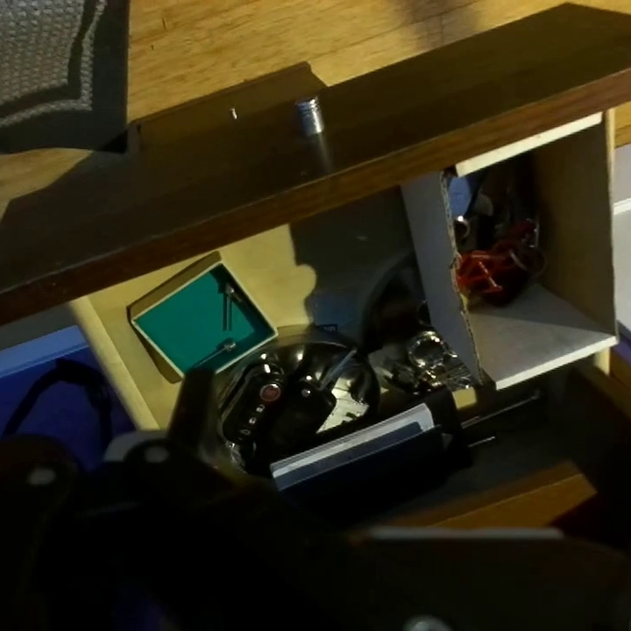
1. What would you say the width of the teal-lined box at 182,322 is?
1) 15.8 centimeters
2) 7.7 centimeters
2) 7.7 centimeters
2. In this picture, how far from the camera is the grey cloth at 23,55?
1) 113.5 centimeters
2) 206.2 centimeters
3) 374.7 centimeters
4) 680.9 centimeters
1) 113.5 centimeters
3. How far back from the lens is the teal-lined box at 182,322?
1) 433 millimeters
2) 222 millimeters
1) 433 millimeters
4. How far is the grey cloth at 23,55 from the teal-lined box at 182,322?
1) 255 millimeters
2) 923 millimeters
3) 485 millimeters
2) 923 millimeters
